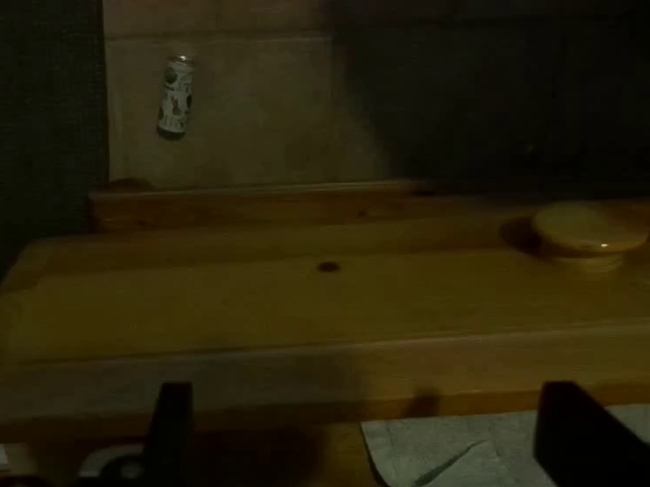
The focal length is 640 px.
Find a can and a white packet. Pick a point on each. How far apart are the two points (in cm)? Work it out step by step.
Can: at (177, 96), depth: about 88.4 cm
White packet: at (471, 469), depth: about 42.4 cm
Difference in the image plane: about 47.3 cm
Depth difference = 88.4 - 42.4 = 46.0 cm
Distance = sqrt(difference in the image plane^2 + depth difference^2) = sqrt(47.3^2 + 46.0^2) = 66.0 cm
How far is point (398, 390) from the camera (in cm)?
23.0
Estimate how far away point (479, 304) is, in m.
0.260
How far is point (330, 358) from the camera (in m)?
0.242
